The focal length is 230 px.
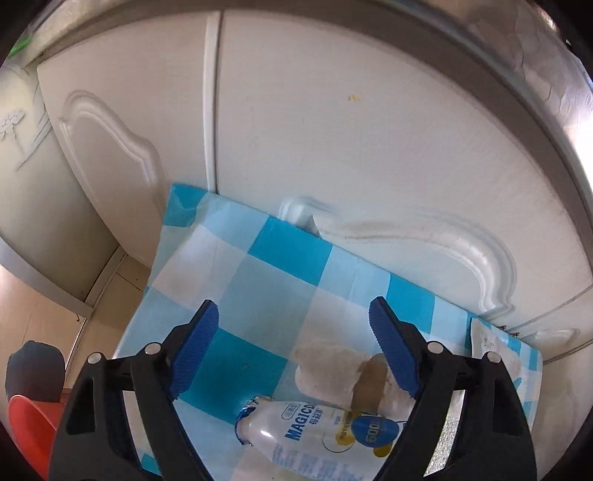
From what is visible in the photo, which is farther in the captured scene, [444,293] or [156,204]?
[156,204]

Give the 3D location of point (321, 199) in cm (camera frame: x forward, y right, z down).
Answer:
(15.3, 1.9, -2.9)

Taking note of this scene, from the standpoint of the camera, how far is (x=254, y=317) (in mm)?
141

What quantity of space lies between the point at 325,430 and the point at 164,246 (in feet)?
0.556

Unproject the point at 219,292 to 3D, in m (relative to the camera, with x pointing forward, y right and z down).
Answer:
(0.143, -0.049, 0.034)

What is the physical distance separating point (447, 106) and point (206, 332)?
15.4cm

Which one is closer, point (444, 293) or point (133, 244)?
point (444, 293)

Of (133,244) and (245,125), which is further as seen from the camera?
(133,244)

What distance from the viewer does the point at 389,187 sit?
12.4cm

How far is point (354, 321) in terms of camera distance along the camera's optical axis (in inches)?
6.08

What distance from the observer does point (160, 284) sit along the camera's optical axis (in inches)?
5.23

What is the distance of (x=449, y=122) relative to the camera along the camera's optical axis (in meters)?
0.078

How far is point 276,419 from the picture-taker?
8.3cm

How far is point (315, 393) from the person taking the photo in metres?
0.116

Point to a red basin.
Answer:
(29,418)

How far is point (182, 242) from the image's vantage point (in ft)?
0.494

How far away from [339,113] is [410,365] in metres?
0.116

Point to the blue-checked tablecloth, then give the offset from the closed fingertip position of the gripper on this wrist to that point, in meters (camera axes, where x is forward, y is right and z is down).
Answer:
[237,281], offset (0.020, -0.038, -0.008)

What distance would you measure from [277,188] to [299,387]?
0.137 meters
